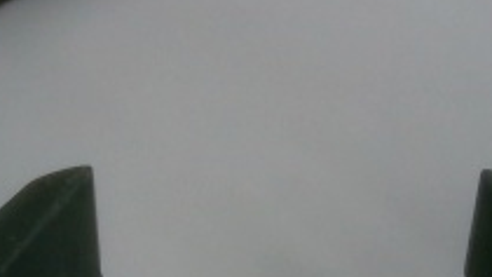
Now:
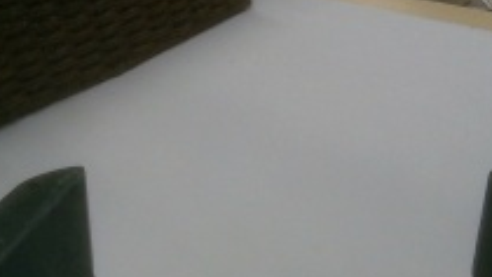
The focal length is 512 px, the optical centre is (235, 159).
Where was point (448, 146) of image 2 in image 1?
[456, 74]
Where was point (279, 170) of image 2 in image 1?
[271, 86]
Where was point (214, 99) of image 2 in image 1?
out of view
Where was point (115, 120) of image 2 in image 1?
[106, 11]
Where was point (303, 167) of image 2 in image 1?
[296, 85]
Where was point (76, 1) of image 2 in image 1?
out of view
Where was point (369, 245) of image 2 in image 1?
[349, 181]
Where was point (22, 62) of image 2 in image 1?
out of view
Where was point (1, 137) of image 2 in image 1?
out of view
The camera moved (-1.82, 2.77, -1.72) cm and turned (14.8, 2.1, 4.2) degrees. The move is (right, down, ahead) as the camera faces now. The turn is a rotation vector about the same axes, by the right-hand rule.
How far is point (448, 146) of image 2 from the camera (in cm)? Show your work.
Match in image 1: (456, 74)
Lens distortion: small
Corrected for the turn = (456, 74) rotated by (-14.8, -2.1, -4.2) degrees = (430, 192)
Shift in y = 192 − 146 = 46 px
Pixels from centre = 192 − 159 = 33 px
Depth = (focal length × move down − pixels from centre × move ahead) / shift = (512 × 2.77 − 33 × (-1.72)) / 46 = (1418.24 − (-56.76)) / 46 = 1475 / 46 = 32.1 cm
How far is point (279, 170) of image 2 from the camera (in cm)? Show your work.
Match in image 1: (271, 86)
Lens distortion: small
Corrected for the turn = (271, 86) rotated by (-14.8, -2.1, -4.2) degrees = (251, 217)
Shift in y = 217 − 170 = 47 px
Pixels from centre = 217 − 159 = 58 px
Depth = (focal length × move down − pixels from centre × move ahead) / shift = (512 × 2.77 − 58 × (-1.72)) / 47 = (1418.24 − (-99.76)) / 47 = 1518 / 47 = 32.3 cm
